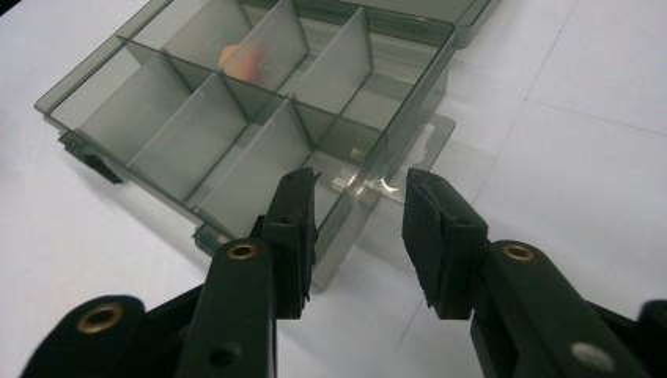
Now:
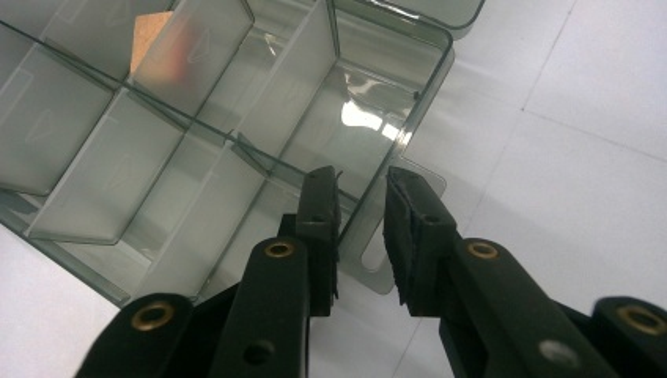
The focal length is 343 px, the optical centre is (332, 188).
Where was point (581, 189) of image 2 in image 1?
[582, 154]
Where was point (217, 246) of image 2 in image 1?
[266, 199]
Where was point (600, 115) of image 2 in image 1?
[594, 99]
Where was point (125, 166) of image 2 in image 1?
[202, 136]
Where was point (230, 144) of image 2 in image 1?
[287, 101]
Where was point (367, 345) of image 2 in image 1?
[390, 282]
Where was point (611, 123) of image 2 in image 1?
[604, 104]
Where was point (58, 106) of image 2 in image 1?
[159, 101]
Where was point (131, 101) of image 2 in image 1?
[216, 85]
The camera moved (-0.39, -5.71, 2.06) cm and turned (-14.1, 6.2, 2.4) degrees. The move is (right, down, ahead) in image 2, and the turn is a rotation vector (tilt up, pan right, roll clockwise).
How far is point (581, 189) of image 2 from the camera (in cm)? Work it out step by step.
Match in image 1: (582, 154)
Lens distortion: small
With the camera's turn undone = (582, 154) rotated by (14.1, -6.2, -2.4) degrees = (538, 61)
Disparity in y = 61 - 189 = -128 px
Pixels from centre = 61 - 188 = -127 px
Depth = (focal length * move down - pixels from centre * move ahead) / disparity = (343 * (-5.71) - (-127) * 2.06) / (-128) = (-1958.53 - (-261.62)) / (-128) = -1696.91 / (-128) = 13.3 cm
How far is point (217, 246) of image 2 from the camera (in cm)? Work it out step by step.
Match in image 1: (266, 199)
Lens distortion: small
With the camera's turn undone = (266, 199) rotated by (14.1, -6.2, -2.4) degrees = (223, 116)
Disparity in y = 116 - 246 = -130 px
Pixels from centre = 116 - 188 = -72 px
Depth = (focal length * move down - pixels from centre * move ahead) / disparity = (343 * (-5.71) - (-72) * 2.06) / (-130) = (-1958.53 - (-148.32)) / (-130) = -1810.21 / (-130) = 13.9 cm
